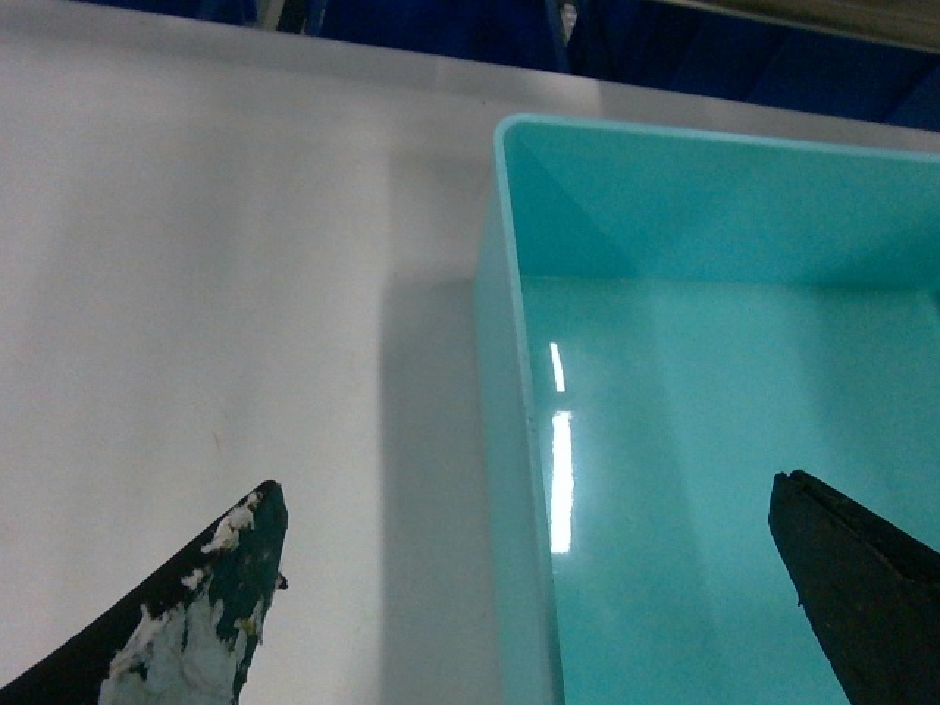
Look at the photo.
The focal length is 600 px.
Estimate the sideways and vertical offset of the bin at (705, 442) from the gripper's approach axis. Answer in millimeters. 98 mm right and 104 mm down
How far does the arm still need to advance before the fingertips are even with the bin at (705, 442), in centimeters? Approximately 14.8 cm
